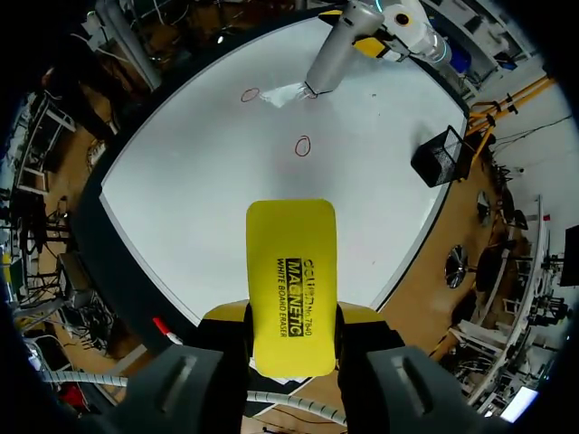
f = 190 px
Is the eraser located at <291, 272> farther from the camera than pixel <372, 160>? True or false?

False.

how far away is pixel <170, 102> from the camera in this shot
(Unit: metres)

Pixel <170, 102> appears at a camera distance of 0.282 m.

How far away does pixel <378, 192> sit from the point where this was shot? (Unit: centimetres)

From the viewpoint of this photo, pixel <378, 192> is 30.2 cm away.

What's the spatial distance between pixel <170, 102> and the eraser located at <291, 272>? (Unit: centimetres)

The estimated distance from the eraser located at <291, 272> to pixel <170, 102> is 42.7 cm.

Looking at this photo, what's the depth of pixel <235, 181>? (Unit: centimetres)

The estimated depth of pixel <235, 181> from the camera is 28.4 cm.

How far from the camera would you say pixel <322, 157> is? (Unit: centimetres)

The camera sees pixel <322, 157> at a depth of 29.8 cm.

